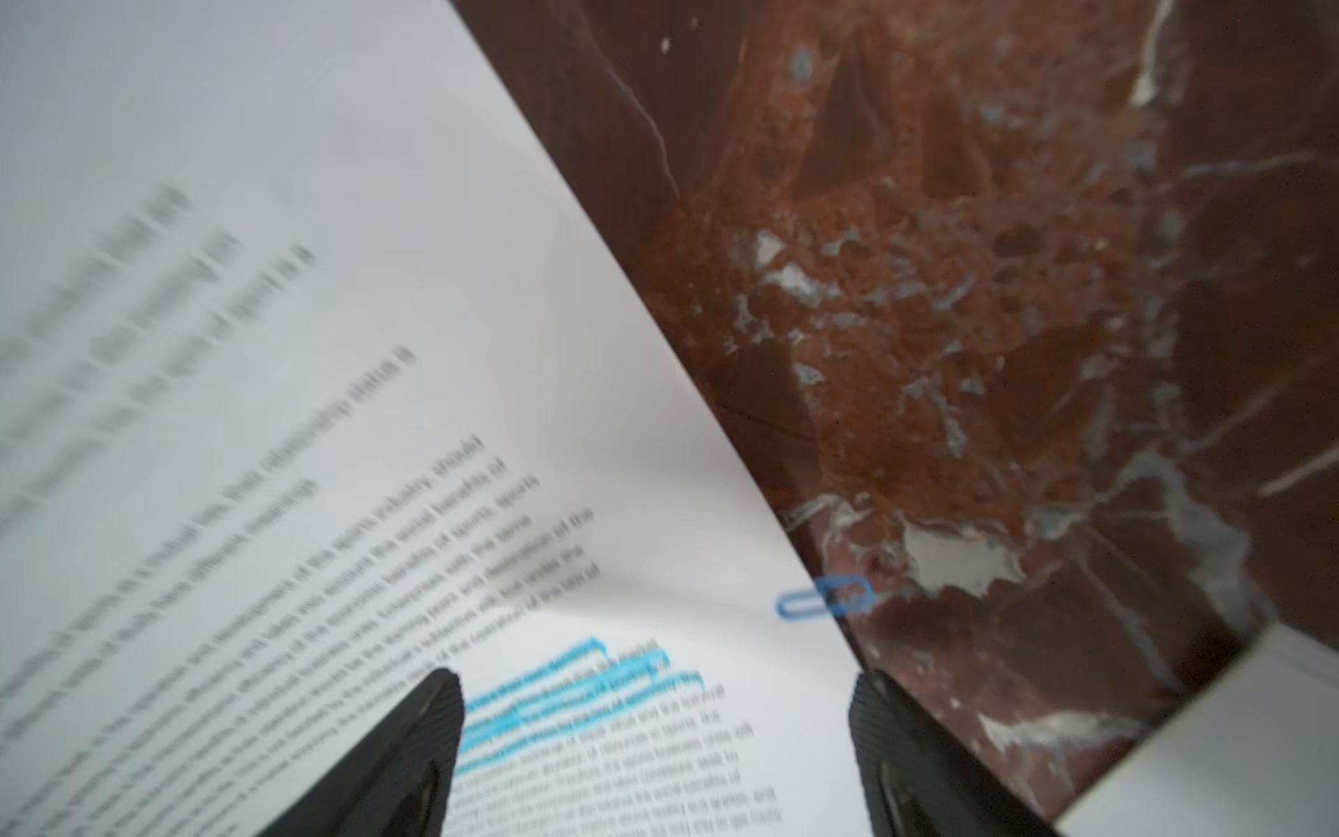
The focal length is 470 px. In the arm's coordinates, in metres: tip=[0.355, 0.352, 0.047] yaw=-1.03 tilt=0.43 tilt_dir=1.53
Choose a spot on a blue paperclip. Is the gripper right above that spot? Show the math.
Blue paperclip: pixel (844, 605)
Where the gripper would land: (689, 624)
Gap right in the image ≈ 0.034 m
Gap up in the image ≈ 0.009 m
Image right, in the arm's axes = (cos(yaw), sin(yaw)) = (cos(-1.03), sin(-1.03)) = (0.515, -0.857)
Image up, in the arm's axes = (-sin(yaw), cos(yaw)) = (0.857, 0.515)
Move = gap right · image right + gap up · image up = 0.034 · (0.515, -0.857) + 0.009 · (0.857, 0.515) = (0.025, -0.025) m
Goal = tip + move = (0.355, 0.352) + (0.025, -0.025) = (0.380, 0.327) m
Length of the move = √(0.025² + (-0.025)²) = 0.035 m
Lined up (within 0.02 m)? 0.035 ≥ 0.02, so no
